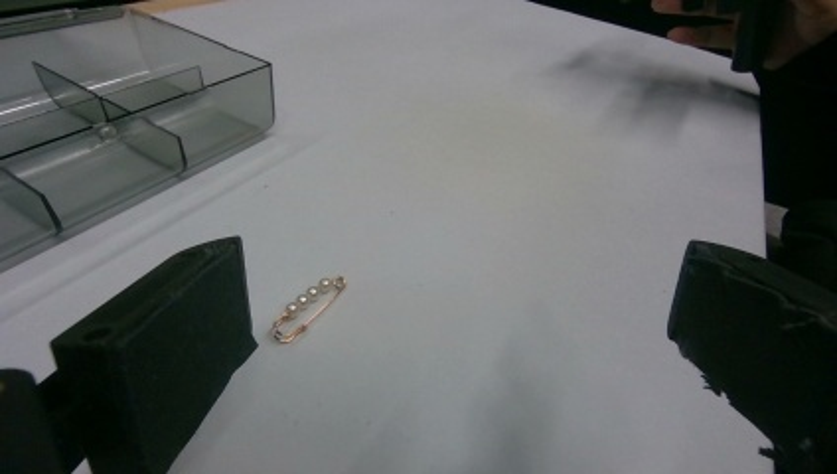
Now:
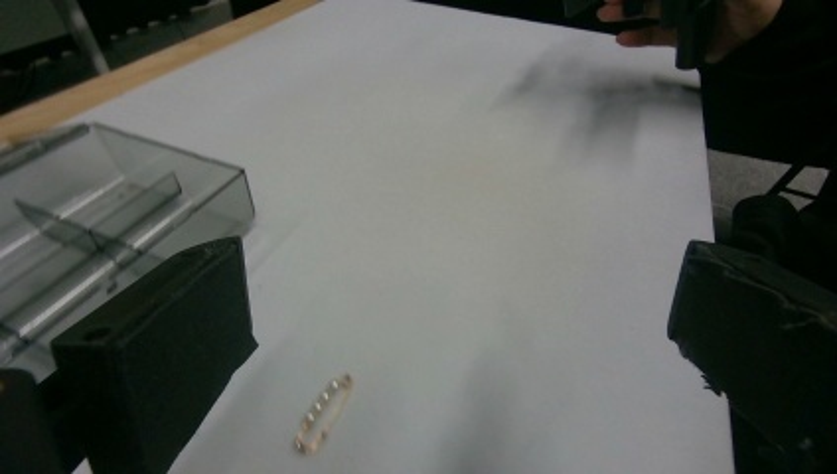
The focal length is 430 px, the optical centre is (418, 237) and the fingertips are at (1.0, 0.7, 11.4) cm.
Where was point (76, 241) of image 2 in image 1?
[83, 105]
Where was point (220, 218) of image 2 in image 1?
[235, 120]
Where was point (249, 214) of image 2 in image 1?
[268, 118]
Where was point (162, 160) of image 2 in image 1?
[190, 52]
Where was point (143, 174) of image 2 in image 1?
[168, 69]
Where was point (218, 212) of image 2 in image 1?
[234, 115]
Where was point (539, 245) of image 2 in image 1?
[569, 203]
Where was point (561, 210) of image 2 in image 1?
[596, 175]
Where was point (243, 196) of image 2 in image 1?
[266, 92]
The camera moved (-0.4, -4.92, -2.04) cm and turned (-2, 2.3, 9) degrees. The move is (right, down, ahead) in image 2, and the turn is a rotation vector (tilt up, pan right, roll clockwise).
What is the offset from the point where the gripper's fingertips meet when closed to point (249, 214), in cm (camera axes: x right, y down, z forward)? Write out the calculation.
Match in image 1: (268, 118)
Lens distortion: small
With the camera's turn undone = (268, 118) rotated by (2, -2.3, -9) degrees = (228, 127)
Parallax in y = 127 - 214 = -87 px
Pixels from centre = 127 - 237 = -110 px
Depth = (focal length * move down - pixels from centre * move ahead) / parallax = (430 * (-4.92) - (-110) * (-2.04)) / (-87) = (-2115.6 - 224.4) / (-87) = -2340 / (-87) = 26.9 cm
Right of the camera = (x - centre x) * depth / focal length = (249 - 418) * 26.9 / 430 = -10.6 cm
Down from the camera = (y - centre y) * depth / focal length = (214 - 237) * 26.9 / 430 = -1.4 cm
From the fingertips = (right, down, depth) - fingertips = (-10.6, -1.4, 26.9) - (1.0, 0.7, 11.4) = (-11.6, -2.1, 15.5) cm
Is that point where the fingertips would close? no
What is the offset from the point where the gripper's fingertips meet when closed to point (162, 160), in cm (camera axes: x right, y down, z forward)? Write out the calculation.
Match in image 1: (190, 52)
Lens distortion: small
With the camera's turn undone = (190, 52) rotated by (2, -2.3, -9) degrees = (135, 70)
Parallax in y = 70 - 160 = -90 px
Pixels from centre = 70 - 237 = -167 px
Depth = (focal length * move down - pixels from centre * move ahead) / parallax = (430 * (-4.92) - (-167) * (-2.04)) / (-90) = (-2115.6 - 340.68) / (-90) = -2456.28 / (-90) = 27.3 cm
Right of the camera = (x - centre x) * depth / focal length = (162 - 418) * 27.3 / 430 = -16.3 cm
Down from the camera = (y - centre y) * depth / focal length = (160 - 237) * 27.3 / 430 = -4.9 cm
From the fingertips = (right, down, depth) - fingertips = (-16.3, -4.9, 27.3) - (1.0, 0.7, 11.4) = (-17.3, -5.6, 15.9) cm
Is that point where the fingertips would close? no
